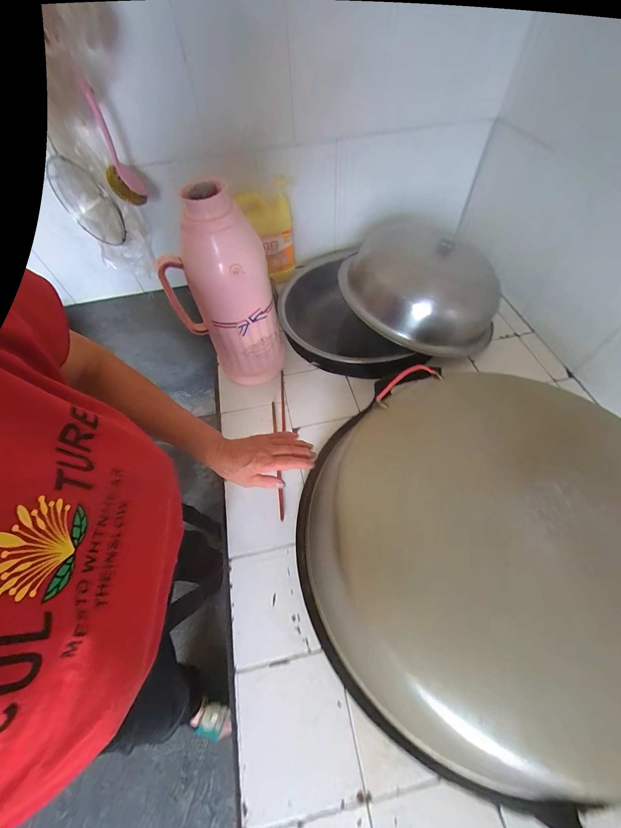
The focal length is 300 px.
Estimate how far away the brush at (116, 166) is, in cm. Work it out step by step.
Opposite edges: (81, 84), (145, 202)
Actual size across the line of sight ≈ 28.1 cm
Apparent size = √((145 − 81)² + (202 − 84)²) = 134 px
Depth = focal length × actual size ÷ apparent size = 300 × 28.1 ÷ 134 = 62.9 cm
